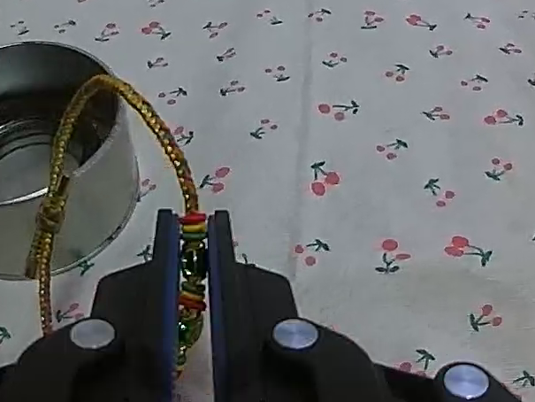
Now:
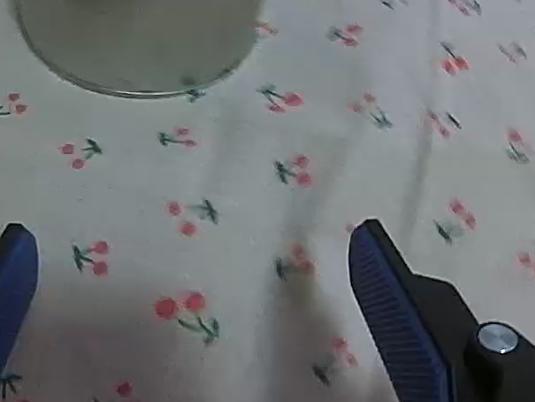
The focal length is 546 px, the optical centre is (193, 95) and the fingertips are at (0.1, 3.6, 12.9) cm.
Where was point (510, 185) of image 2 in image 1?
[384, 299]
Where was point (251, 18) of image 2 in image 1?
[128, 180]
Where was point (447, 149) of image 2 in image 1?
[313, 279]
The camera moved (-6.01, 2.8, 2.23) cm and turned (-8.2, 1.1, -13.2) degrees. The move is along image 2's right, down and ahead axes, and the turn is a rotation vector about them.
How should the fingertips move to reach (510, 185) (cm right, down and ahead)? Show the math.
Match in image 1: (384, 299)
Lens distortion: too large to triangulate
Depth by eye ~ 16.1 cm
Right of the camera ~ 10.8 cm
Down from the camera ~ 3.0 cm
Offset = (right, down, depth) - fingertips = (10.8, 3.0, 16.1) - (0.1, 3.6, 12.9) = (10.7, -0.6, 3.2) cm
Would the fingertips close on that exact spot? no
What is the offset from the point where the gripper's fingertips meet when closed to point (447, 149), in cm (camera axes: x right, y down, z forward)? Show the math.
Match in image 1: (313, 279)
Lens distortion: too large to triangulate
Depth by eye ~ 17.2 cm
Right of the camera ~ 8.7 cm
Down from the camera ~ 1.8 cm
Offset = (right, down, depth) - fingertips = (8.7, 1.8, 17.2) - (0.1, 3.6, 12.9) = (8.6, -1.8, 4.3) cm
Would the fingertips close on that exact spot? no
